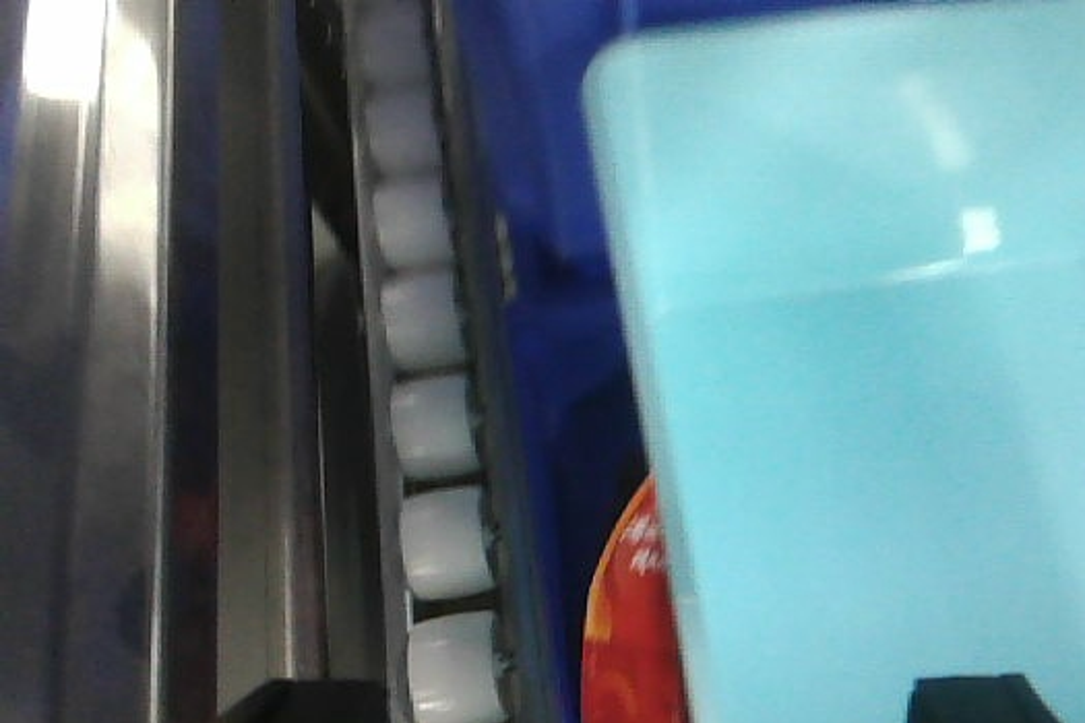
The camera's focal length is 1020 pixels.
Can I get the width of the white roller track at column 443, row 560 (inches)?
1.0 in
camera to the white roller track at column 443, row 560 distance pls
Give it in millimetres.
293 mm
